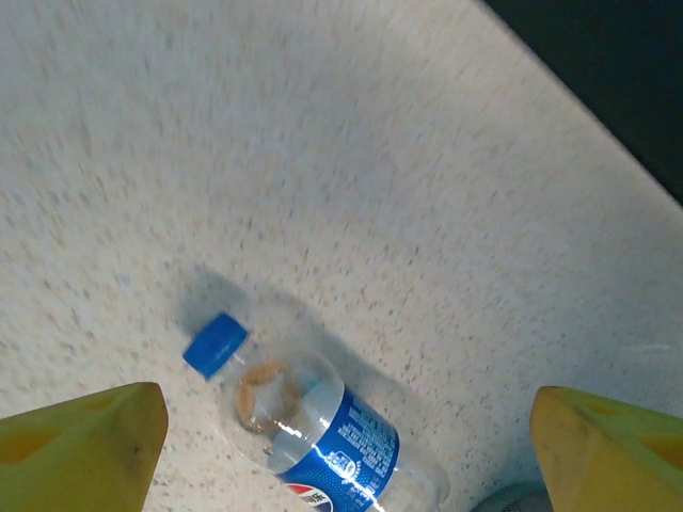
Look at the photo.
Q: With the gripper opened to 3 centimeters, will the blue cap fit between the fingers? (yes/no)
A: yes
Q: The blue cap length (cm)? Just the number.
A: 2.8
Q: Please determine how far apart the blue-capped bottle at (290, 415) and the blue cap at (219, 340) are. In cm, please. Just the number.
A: 4.9
